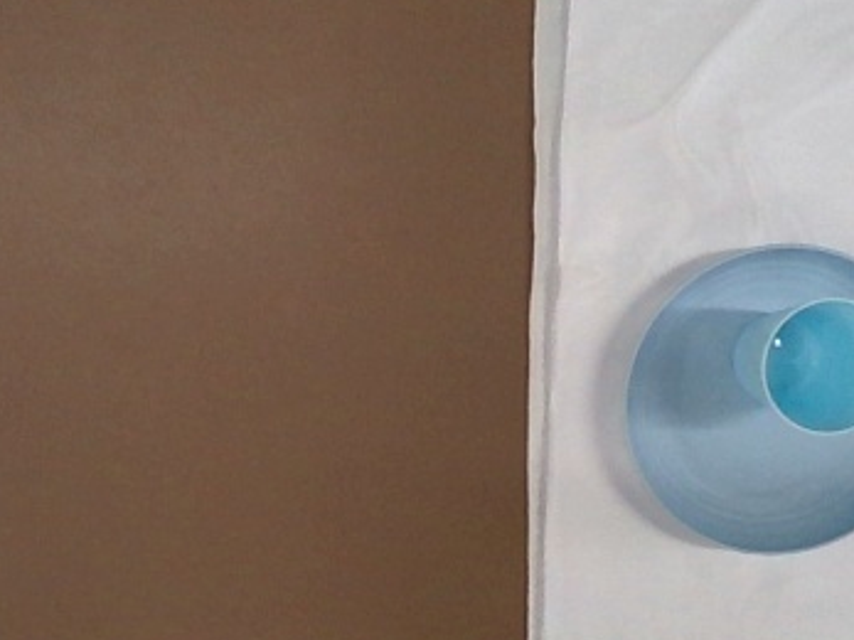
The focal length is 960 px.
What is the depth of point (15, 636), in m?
0.66
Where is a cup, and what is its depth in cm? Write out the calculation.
Pixel: (820, 360)
Edges: (802, 306), (836, 432)
Size in pixels = √((836 − 802)² + (432 − 306)²) = 131 px
Actual size ≈ 8.2 cm
Distance from the camera = focal length × actual size ÷ size in pixels = 960 × 8.2 ÷ 131 = 60.1 cm
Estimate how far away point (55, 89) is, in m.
0.61
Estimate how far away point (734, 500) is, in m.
0.62
